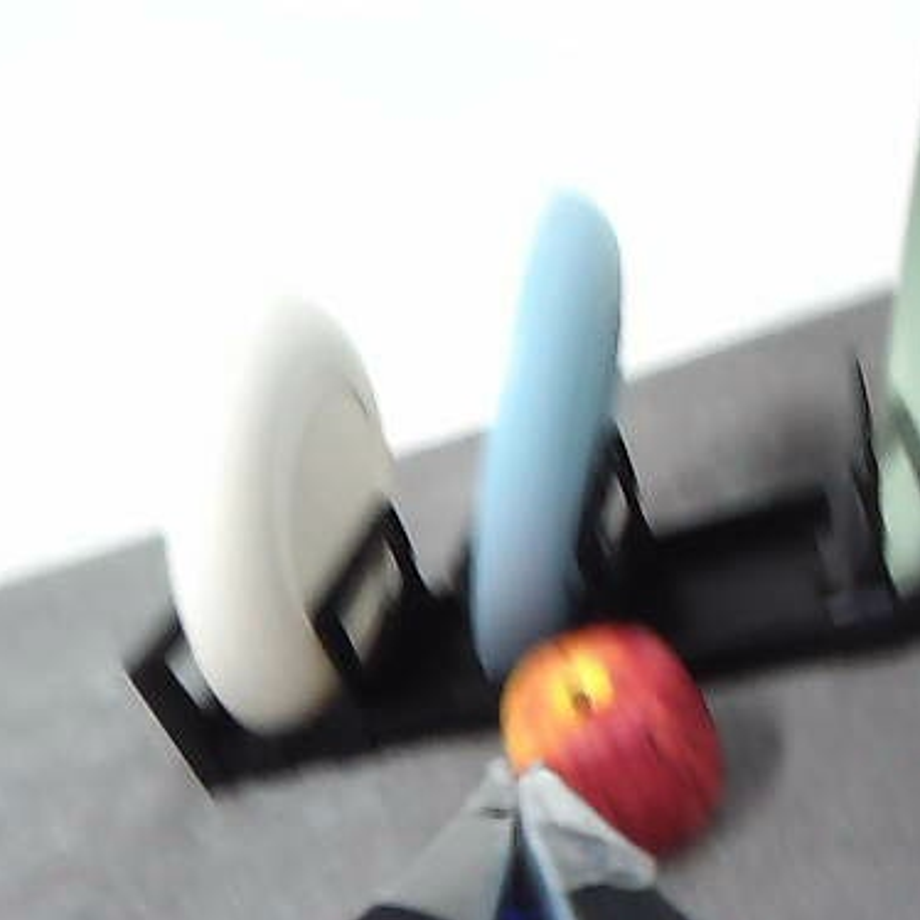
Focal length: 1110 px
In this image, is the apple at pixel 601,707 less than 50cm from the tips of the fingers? Yes.
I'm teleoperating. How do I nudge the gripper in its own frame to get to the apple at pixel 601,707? Right 2.7cm / down 9.2cm / forward 20.1cm.
